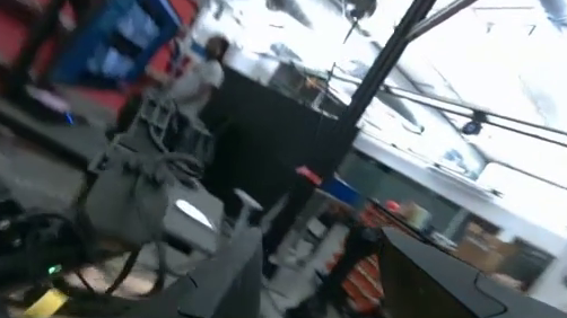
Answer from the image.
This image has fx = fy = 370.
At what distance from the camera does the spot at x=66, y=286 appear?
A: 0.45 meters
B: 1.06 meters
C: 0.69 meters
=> C
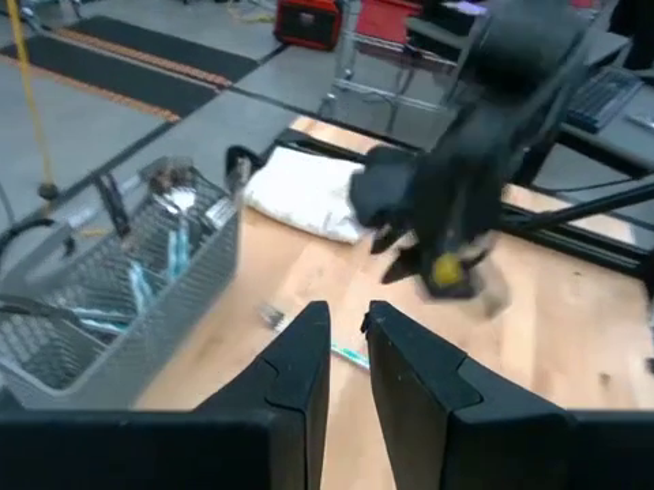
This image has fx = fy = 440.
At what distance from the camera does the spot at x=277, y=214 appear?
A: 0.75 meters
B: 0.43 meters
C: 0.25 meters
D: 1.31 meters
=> A
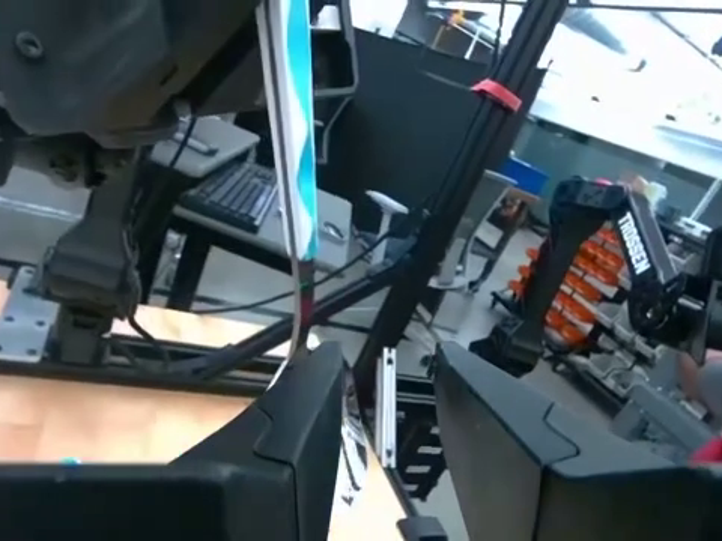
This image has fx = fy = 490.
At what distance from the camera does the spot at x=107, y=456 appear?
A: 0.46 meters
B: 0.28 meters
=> A
